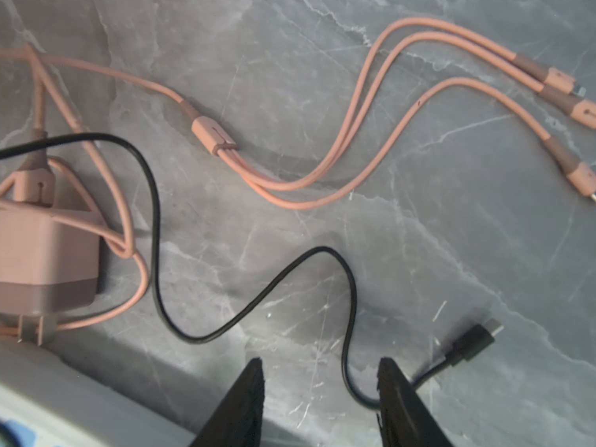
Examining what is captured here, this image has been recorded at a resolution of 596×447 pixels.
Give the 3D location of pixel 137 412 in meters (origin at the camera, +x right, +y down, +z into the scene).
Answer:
(-0.079, 0.088, 0.140)

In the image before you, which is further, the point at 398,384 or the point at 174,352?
the point at 174,352

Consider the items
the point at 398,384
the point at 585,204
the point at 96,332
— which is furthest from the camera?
the point at 96,332

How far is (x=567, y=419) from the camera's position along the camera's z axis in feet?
0.38

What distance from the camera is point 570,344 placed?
11.8 cm

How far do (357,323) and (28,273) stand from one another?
0.496 feet

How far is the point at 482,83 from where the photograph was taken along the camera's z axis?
0.432 ft

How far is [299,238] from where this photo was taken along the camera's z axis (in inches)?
5.61

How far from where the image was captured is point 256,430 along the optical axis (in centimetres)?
8.7

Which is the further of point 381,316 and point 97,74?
point 97,74

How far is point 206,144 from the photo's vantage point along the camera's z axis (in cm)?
13.9

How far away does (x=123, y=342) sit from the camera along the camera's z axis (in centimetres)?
15.3

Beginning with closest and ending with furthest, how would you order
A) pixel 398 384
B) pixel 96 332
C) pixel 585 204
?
pixel 398 384, pixel 585 204, pixel 96 332

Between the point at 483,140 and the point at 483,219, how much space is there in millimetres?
39

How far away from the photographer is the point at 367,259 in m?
0.14

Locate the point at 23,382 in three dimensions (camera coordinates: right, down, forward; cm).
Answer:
(-12.8, 7.0, 13.7)

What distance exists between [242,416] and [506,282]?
133 millimetres

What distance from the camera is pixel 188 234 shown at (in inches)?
5.98

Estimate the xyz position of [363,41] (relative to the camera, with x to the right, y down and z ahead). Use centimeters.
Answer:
(3.8, -9.6, 14.6)

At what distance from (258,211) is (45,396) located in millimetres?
126

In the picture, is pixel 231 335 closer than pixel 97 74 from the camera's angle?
Yes

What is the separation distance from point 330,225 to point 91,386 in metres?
0.14

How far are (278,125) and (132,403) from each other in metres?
0.15
